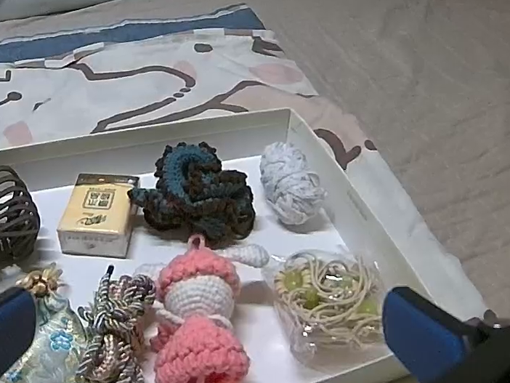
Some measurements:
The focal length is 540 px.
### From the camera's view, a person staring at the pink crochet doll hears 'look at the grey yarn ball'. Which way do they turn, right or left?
right

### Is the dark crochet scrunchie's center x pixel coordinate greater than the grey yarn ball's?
no

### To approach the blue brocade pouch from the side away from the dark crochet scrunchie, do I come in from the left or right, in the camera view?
left

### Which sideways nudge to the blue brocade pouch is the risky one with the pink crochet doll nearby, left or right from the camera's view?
right

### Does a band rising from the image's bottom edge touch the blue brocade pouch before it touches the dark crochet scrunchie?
yes

